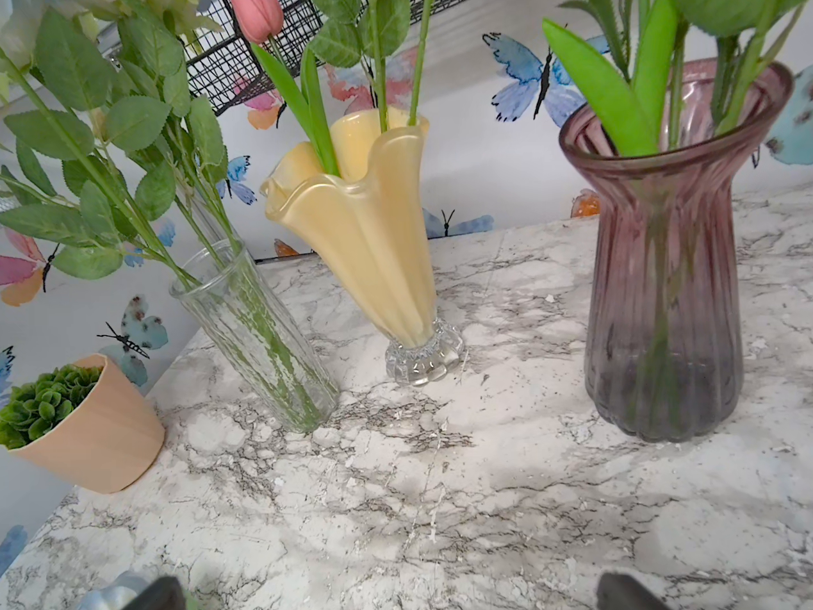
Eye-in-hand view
Considering the purple vase @ column 666, row 318 and the pink tulip @ column 256, row 5, which is farther from the gripper's fingertip position?
Answer:
pink tulip
Could you check if the purple vase @ column 666, row 318 is to the left or right of the yellow vase @ column 354, row 213 in this image?
Answer:
right
Does the yellow vase @ column 354, row 213 need to move down or up in the image so that it reaches the purple vase @ column 666, row 318?
Answer:
down
